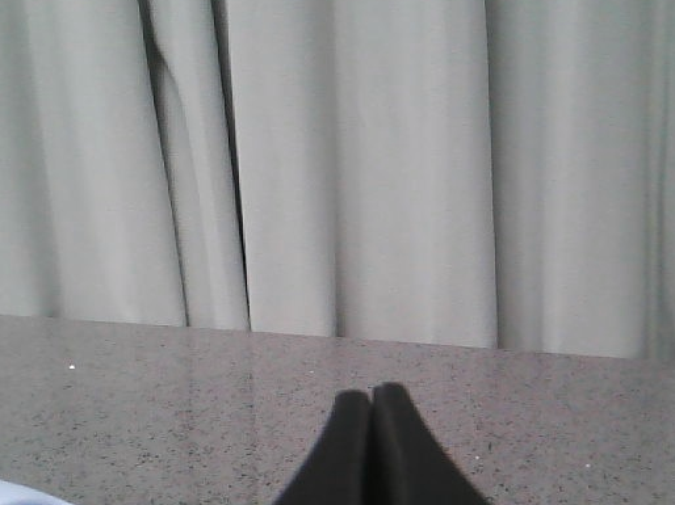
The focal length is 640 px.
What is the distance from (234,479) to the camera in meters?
0.428

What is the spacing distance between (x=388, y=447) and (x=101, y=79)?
0.673 m

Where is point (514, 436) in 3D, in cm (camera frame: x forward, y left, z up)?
(46.7, -13.0, -13.5)

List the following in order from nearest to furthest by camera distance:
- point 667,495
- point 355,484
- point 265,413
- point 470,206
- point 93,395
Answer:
point 355,484
point 667,495
point 265,413
point 93,395
point 470,206

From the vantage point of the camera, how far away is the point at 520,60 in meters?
0.592

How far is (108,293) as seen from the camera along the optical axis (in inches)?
29.60

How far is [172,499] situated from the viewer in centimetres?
40.9

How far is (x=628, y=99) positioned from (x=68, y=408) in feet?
1.803

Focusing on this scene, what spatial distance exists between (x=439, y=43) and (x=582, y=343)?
31.7 cm

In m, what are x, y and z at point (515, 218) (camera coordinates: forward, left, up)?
(0.621, -0.174, 0.033)

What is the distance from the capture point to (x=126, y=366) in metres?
0.617

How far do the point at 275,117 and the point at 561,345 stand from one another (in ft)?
1.187

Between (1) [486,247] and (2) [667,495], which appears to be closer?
(2) [667,495]

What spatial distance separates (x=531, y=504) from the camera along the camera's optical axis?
38.7cm

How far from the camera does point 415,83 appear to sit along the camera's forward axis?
615mm

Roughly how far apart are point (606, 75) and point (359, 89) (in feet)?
0.763

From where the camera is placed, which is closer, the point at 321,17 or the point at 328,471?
the point at 328,471

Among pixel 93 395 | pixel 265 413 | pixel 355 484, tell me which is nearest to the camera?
pixel 355 484

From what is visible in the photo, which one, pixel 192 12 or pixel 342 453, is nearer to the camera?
pixel 342 453

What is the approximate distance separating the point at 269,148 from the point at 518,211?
25.4 cm

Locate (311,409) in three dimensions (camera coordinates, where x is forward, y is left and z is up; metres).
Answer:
(0.519, 0.020, -0.127)

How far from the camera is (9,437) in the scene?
0.494 meters

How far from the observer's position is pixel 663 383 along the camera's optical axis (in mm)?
544
